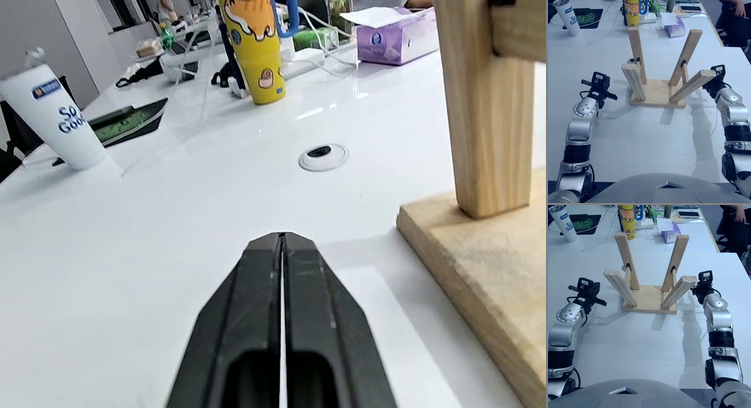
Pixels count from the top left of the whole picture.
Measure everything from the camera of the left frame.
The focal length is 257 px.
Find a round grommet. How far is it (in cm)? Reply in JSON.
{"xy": [323, 157], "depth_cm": 29.1}
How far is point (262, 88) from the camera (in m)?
0.475
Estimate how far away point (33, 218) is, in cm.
36.6
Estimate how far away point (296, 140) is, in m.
0.344
